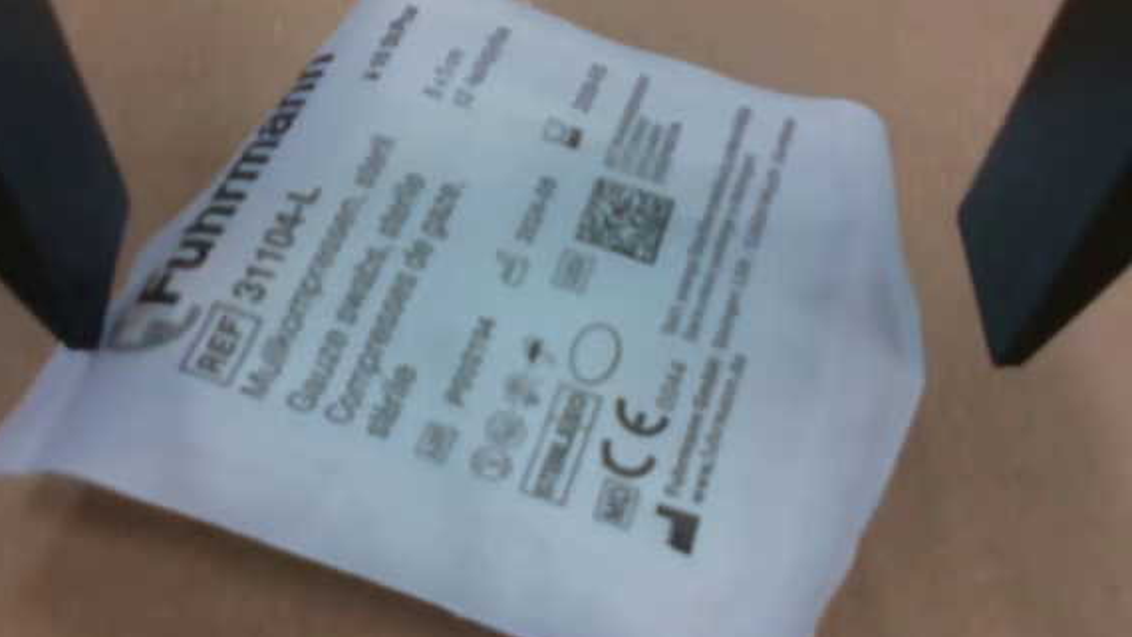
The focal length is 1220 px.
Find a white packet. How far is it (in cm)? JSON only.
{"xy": [529, 336], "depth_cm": 11.5}
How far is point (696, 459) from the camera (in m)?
0.111
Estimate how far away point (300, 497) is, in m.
0.106
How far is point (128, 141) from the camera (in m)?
0.152
